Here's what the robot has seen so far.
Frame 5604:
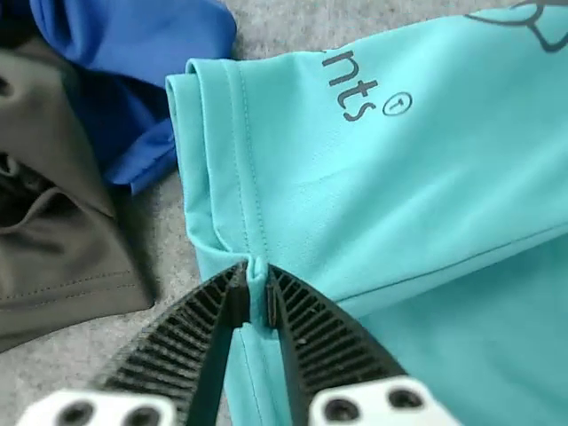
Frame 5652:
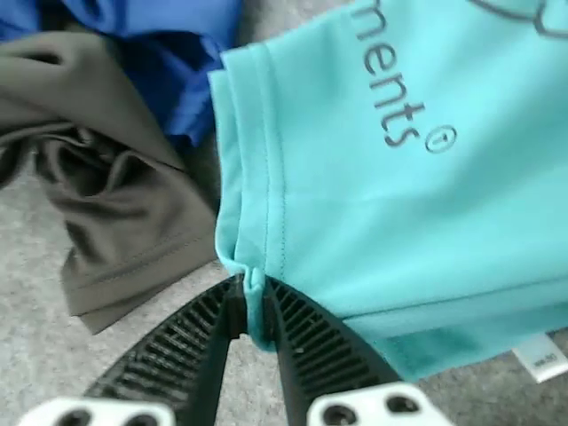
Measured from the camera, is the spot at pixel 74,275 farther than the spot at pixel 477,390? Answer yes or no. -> yes
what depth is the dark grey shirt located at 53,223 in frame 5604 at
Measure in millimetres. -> Close to 167 millimetres.
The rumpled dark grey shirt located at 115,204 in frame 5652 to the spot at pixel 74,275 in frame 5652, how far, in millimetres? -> Around 45 millimetres, point to point.
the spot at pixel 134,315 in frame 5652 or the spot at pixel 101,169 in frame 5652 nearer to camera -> I'd say the spot at pixel 101,169 in frame 5652.
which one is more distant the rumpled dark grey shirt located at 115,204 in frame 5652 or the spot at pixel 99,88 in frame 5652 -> I'd go with the rumpled dark grey shirt located at 115,204 in frame 5652.
